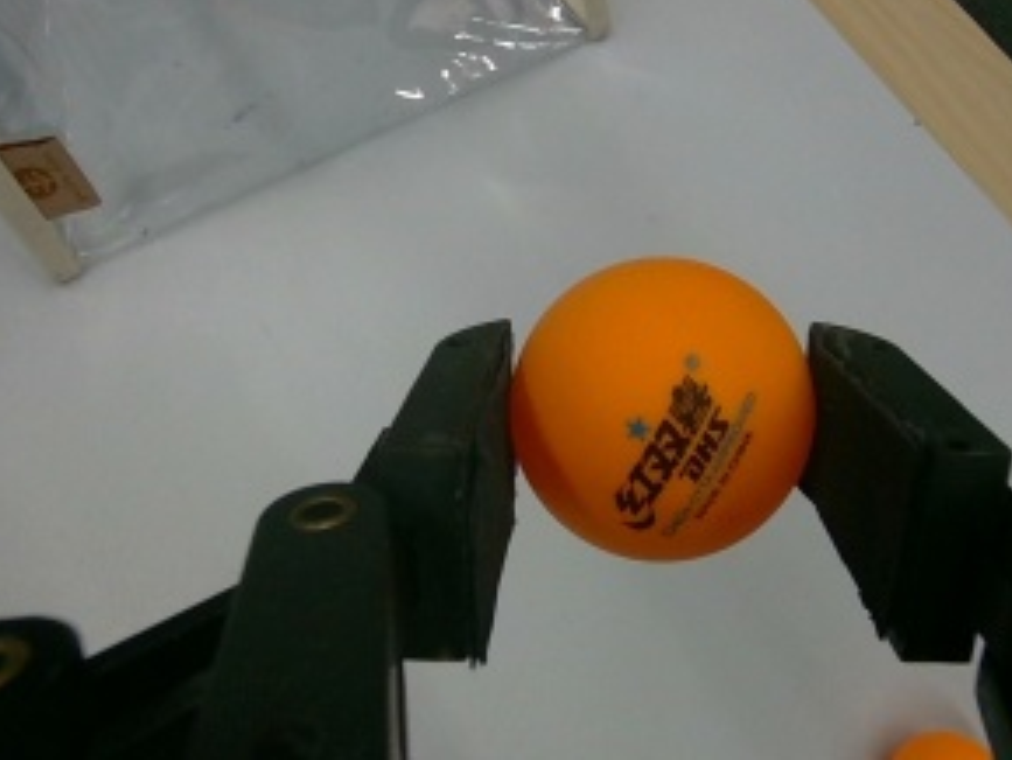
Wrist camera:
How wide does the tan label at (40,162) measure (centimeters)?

2.0

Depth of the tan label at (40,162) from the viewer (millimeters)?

243

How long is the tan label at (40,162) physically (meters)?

0.028

